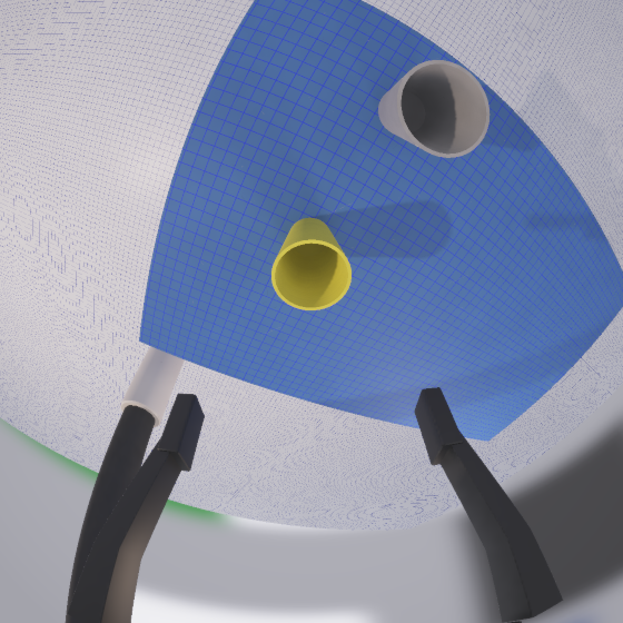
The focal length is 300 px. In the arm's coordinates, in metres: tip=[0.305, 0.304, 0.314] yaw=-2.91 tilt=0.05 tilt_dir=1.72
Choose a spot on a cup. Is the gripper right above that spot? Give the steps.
Cup: at (310, 267)
Going straight down, the gripper lands at: (306, 234)
Gap right in the picture ≈ 0.004 m
Gap up in the picture ≈ -0.029 m
Picture right, in the arm's axes = (cos(yaw), sin(yaw)) = (cos(-2.91), sin(-2.91)) = (-0.973, -0.230)
Picture up, in the arm's axes = (-sin(yaw), cos(yaw)) = (0.230, -0.973)
Move = gap right × picture right + gap up × picture up = 0.004 × (-0.973, -0.230) + (-0.029) × (0.230, -0.973) = (-0.011, 0.027) m
Goal = tip + move = (0.305, 0.304) + (-0.011, 0.027) = (0.294, 0.331) m
Distance to move = √((-0.011)² + 0.027²) = 0.029 m
Lined up (within 0.02 m)? 0.029 ≥ 0.02, so no
